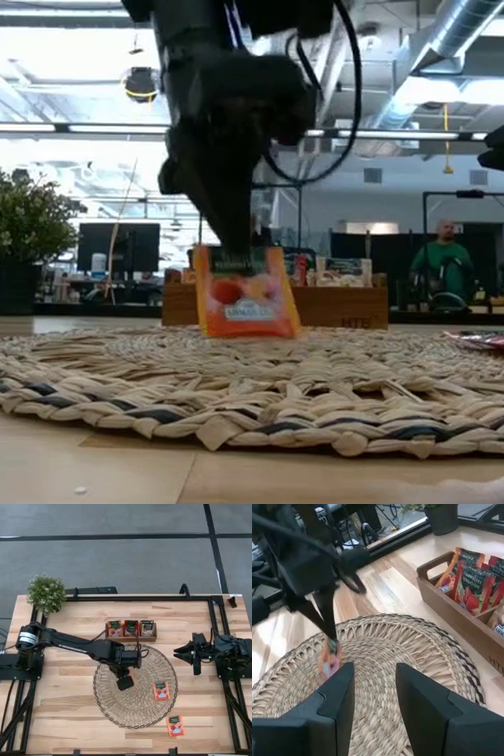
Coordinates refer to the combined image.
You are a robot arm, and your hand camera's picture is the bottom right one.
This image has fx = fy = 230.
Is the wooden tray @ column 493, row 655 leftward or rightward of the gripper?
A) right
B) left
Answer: A
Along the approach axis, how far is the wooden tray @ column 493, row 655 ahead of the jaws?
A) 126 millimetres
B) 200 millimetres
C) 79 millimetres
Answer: A
